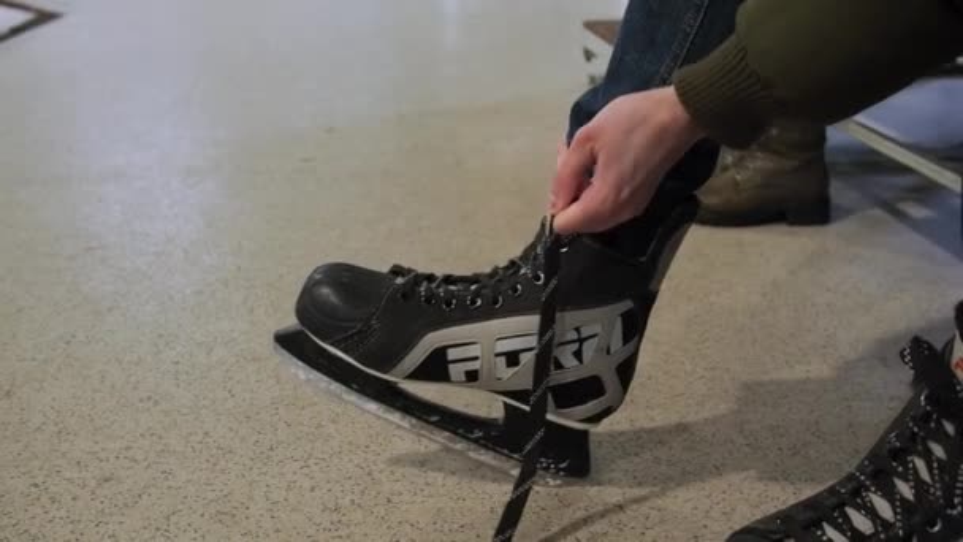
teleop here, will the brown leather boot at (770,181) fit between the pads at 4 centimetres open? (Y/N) N
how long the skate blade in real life 28.2 centimetres
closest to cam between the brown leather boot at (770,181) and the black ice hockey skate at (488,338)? the black ice hockey skate
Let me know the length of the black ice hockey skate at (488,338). 29.7 centimetres
